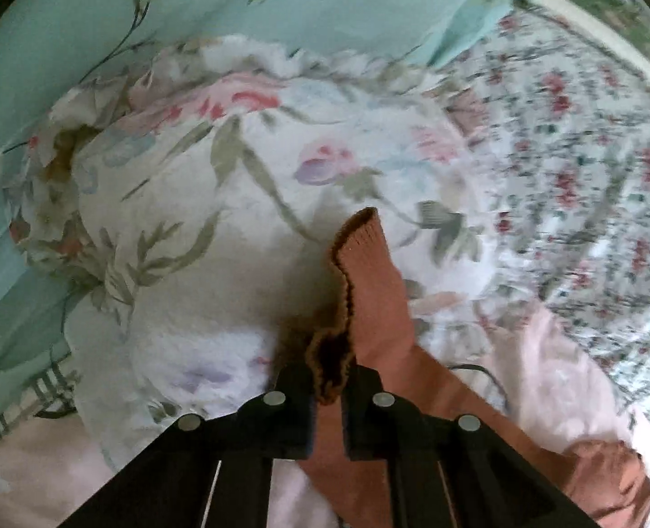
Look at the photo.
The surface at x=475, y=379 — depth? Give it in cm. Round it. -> It's 23 cm away.
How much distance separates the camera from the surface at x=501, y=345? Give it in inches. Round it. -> Approximately 10 in.
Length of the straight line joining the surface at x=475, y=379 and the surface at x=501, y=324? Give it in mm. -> It's about 82 mm.
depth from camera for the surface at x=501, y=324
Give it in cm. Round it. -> Somewhere near 27 cm.
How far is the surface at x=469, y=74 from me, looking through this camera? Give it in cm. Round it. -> Looks like 20 cm.
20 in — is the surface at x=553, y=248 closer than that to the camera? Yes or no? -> Yes.
